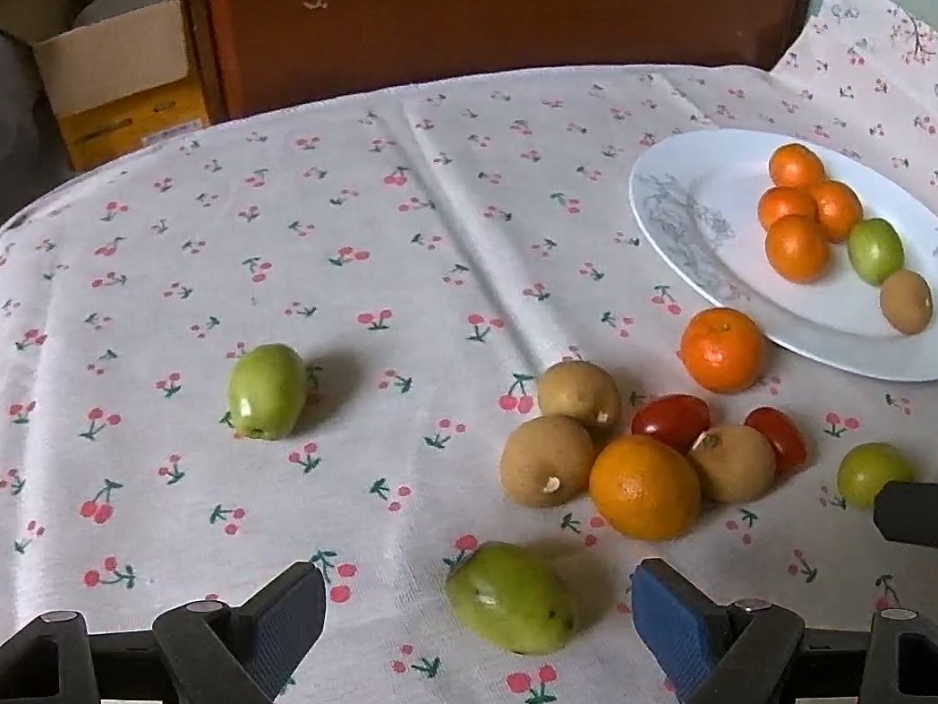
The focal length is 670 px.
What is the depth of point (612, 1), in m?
0.386
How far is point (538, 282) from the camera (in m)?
0.278
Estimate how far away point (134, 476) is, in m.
0.210
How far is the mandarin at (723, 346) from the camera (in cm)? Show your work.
Actual size ≈ 3.2 cm
Opposite edges: (715, 393), (730, 309)
Size in the image = √((730 − 715)² + (393 − 309)²) = 85 px
Distance = focal length × actual size / size in the image = 670 × 3.2 / 85 = 25.2 cm
